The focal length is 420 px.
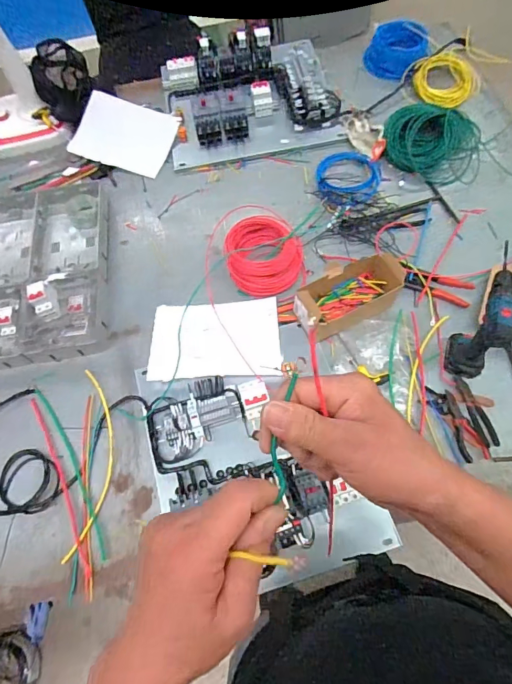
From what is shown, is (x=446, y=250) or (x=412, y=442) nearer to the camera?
(x=412, y=442)

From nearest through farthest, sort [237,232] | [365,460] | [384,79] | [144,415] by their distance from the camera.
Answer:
[365,460]
[144,415]
[237,232]
[384,79]

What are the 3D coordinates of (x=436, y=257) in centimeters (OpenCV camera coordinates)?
(44.3, -20.8, 102.7)

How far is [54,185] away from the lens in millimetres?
1213

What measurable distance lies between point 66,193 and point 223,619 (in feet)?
3.935

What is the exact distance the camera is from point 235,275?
101.7cm

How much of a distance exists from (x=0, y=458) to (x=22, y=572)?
0.231 meters

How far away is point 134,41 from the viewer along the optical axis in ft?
5.552

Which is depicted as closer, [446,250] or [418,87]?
[446,250]

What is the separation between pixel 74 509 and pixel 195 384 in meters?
0.341

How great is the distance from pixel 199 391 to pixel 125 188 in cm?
67.3

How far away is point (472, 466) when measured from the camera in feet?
2.676

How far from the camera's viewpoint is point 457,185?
1.126 metres

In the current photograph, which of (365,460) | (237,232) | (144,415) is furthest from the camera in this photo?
(237,232)

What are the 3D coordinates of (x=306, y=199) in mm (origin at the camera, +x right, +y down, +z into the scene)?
(138, -394, 1159)

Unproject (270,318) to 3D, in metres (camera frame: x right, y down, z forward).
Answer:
(0.034, -0.056, 0.983)

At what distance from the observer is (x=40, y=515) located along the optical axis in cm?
83.3

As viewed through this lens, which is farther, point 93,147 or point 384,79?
point 384,79

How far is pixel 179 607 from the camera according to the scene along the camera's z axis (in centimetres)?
23.7

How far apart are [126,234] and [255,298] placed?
16.19 inches

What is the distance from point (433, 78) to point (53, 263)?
1.196 m

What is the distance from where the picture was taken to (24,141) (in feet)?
4.168

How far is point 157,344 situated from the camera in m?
0.949
